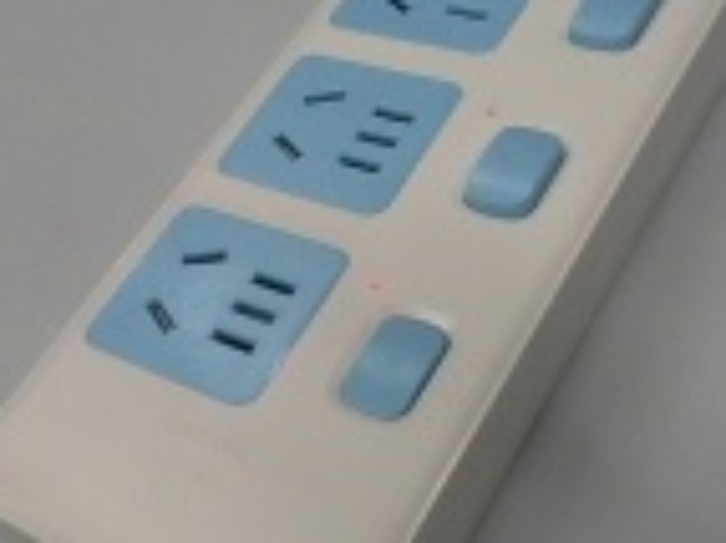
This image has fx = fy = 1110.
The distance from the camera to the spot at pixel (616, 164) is 19.5 centimeters.
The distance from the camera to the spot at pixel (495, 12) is 22.2 centimeters.
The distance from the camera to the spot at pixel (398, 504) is 15.8 centimeters.
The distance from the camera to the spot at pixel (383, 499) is 15.9 centimeters.
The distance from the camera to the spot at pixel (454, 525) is 17.1 centimeters.
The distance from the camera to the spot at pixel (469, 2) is 22.5 centimeters.
